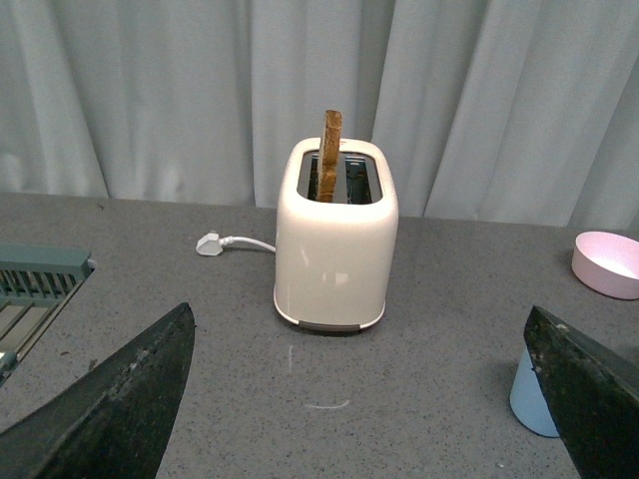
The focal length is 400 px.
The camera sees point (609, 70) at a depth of 23 inches.
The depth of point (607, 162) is 27 inches.
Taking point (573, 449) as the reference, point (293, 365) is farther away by 14 inches.
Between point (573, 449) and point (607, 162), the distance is 30 inches.
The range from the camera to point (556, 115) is 24 inches.
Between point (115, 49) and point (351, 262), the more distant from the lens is point (115, 49).
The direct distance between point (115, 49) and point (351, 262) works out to 20 inches.
